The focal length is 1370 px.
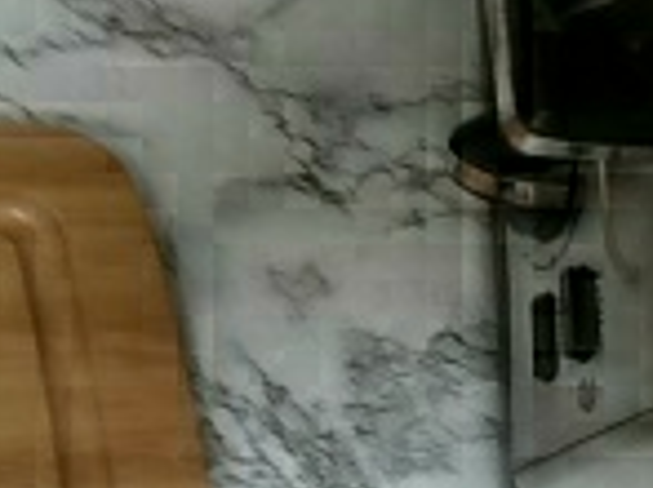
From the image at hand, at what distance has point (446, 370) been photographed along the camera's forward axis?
28.7cm

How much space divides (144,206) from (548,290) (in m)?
0.089

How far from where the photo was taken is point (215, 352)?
0.911ft

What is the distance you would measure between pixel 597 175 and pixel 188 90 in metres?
0.103

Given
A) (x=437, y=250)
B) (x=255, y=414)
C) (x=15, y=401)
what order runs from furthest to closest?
(x=437, y=250), (x=255, y=414), (x=15, y=401)

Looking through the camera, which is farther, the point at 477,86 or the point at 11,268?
the point at 477,86

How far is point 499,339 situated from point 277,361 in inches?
1.89

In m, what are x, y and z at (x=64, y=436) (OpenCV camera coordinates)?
(-0.047, 0.035, 0.249)

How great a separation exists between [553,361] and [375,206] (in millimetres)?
71

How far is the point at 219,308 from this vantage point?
0.281m

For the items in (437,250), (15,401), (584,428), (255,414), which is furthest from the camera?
(437,250)

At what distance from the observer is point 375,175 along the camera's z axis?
29.8 centimetres

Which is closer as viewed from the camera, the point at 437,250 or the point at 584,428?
the point at 584,428

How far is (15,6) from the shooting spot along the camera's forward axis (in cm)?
29.2

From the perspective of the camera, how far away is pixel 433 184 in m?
0.300

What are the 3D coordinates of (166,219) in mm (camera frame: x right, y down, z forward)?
(-33, -5, 284)

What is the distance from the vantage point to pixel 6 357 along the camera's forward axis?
0.251m

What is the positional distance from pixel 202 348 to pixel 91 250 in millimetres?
32

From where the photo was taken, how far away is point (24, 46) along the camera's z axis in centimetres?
29.0

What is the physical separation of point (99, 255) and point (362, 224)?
60mm

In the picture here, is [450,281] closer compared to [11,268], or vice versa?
[11,268]

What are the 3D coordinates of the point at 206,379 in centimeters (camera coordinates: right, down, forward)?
(-2.4, 2.7, 27.5)

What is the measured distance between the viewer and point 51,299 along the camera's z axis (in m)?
0.258
